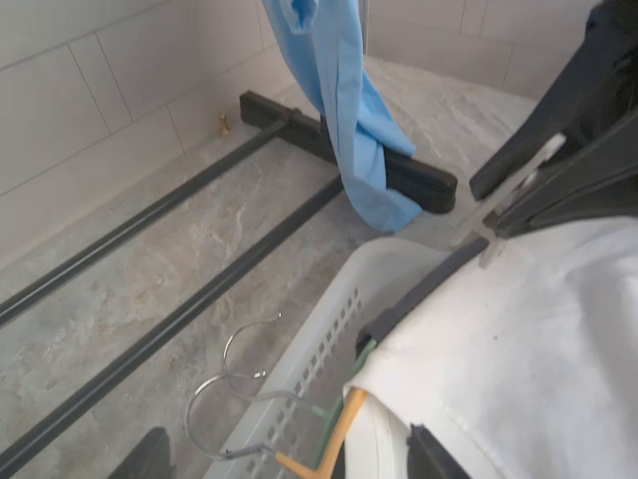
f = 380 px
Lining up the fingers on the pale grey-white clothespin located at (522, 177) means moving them 11 cm to the right and 2 cm up.
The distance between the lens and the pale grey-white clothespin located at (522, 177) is 18 cm.
